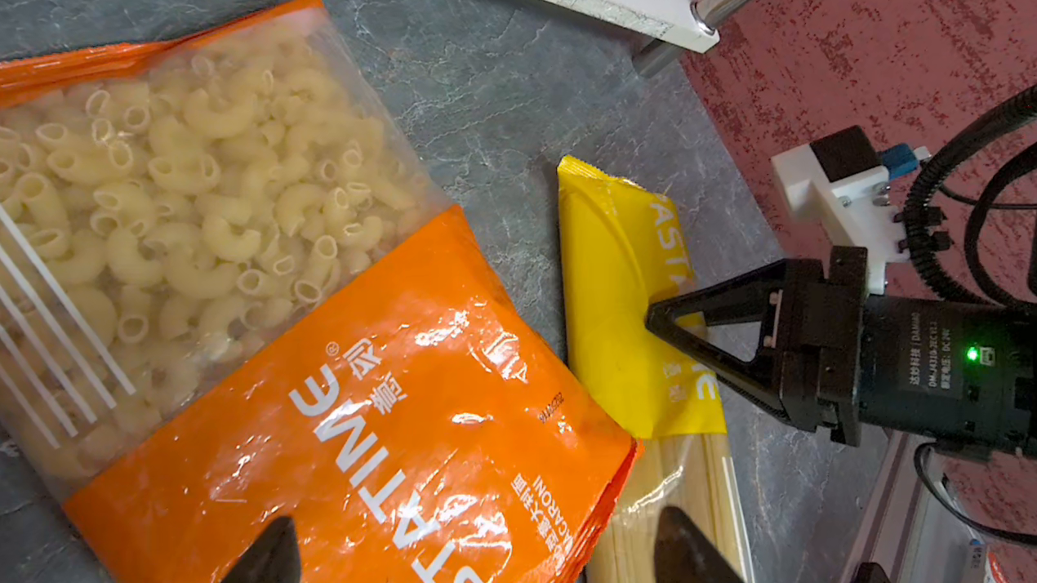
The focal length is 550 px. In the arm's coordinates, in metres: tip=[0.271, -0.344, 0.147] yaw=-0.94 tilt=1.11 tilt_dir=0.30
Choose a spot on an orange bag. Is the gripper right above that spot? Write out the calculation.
Orange bag: pixel (410, 425)
Spot straight below the gripper: (250, 568)
Gap right in the image ≈ 0.038 m
Gap up in the image ≈ 0.042 m
Image right, in the arm's axes = (cos(yaw), sin(yaw)) = (cos(-0.94), sin(-0.94)) = (0.590, -0.808)
Image up, in the arm's axes = (-sin(yaw), cos(yaw)) = (0.808, 0.590)
Move = gap right × image right + gap up × image up = 0.038 × (0.590, -0.808) + 0.042 × (0.808, 0.590) = (0.056, -0.006) m
Target = tip + move = (0.271, -0.344) + (0.056, -0.006) = (0.327, -0.350) m
Length of the move = √(0.056² + (-0.006)²) = 0.056 m
Lined up (within 0.02 m)? 0.056 ≥ 0.02, so no
